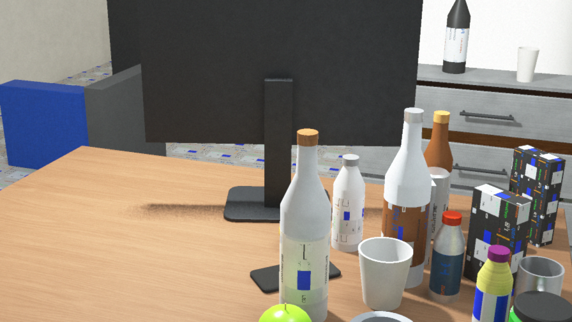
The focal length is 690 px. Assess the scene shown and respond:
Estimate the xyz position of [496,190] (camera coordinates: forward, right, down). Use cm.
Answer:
(112.8, 34.6, 4.9)

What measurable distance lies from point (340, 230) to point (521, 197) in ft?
1.08

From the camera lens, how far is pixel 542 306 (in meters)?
0.92

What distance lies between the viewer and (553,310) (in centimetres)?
91.2

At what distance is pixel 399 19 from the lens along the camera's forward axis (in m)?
1.32

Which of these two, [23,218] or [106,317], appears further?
[23,218]

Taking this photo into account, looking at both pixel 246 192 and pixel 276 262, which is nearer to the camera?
pixel 276 262

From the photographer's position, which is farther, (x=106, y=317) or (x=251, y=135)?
(x=251, y=135)

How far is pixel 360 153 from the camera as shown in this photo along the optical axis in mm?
2231

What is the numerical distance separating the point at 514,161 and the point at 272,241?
0.49m

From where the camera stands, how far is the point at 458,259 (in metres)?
1.09

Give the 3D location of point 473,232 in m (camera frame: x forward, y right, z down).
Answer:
(1.159, 0.316, 0.120)

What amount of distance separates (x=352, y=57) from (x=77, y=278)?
0.66 m

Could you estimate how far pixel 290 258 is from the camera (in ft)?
3.33

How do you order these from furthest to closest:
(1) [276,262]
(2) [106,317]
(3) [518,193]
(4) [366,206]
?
(4) [366,206] > (3) [518,193] > (1) [276,262] > (2) [106,317]

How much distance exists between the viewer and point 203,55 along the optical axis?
4.430 ft

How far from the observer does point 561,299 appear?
3.075ft

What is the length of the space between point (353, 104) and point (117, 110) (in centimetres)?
111.3

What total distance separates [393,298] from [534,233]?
382mm

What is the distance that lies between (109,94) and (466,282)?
140.5cm

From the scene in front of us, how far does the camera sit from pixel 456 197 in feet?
5.00

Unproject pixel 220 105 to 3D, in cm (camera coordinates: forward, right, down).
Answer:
(138.6, -13.2, -11.1)

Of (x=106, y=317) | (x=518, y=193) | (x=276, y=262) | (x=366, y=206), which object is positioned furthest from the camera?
(x=366, y=206)
